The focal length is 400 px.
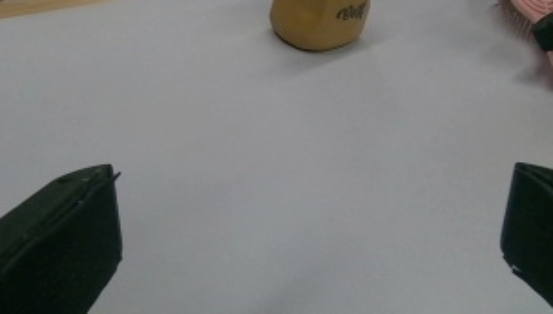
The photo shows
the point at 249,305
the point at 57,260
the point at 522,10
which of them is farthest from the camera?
the point at 522,10

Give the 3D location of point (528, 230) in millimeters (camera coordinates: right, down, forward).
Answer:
(52, 15, 83)

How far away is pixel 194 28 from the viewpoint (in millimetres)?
345

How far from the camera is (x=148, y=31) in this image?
0.33 m

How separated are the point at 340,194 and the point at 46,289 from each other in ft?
0.55

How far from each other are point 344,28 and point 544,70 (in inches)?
7.37

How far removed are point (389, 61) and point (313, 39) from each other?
2.73 inches

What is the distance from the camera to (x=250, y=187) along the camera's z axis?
0.688ft

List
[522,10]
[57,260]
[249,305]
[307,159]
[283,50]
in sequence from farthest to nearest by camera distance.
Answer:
[522,10] > [283,50] > [307,159] > [249,305] > [57,260]

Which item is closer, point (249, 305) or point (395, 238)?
point (249, 305)

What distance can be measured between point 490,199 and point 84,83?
26.4 centimetres

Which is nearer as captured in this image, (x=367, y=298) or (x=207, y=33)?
(x=367, y=298)

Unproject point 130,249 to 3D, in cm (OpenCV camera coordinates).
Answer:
(-6.4, 4.1, 17.4)

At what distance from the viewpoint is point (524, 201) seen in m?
0.08

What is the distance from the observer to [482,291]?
0.18 metres

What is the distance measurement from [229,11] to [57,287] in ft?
1.16

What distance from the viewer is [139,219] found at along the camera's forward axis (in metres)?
0.19

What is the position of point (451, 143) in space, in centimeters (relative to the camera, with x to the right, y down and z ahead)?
(11.3, -0.9, 25.8)

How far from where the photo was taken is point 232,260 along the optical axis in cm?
17.6

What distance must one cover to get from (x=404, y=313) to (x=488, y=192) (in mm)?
101

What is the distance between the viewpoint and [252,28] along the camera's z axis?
0.36 m

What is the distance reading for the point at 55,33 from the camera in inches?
12.31

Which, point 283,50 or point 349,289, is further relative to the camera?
point 283,50
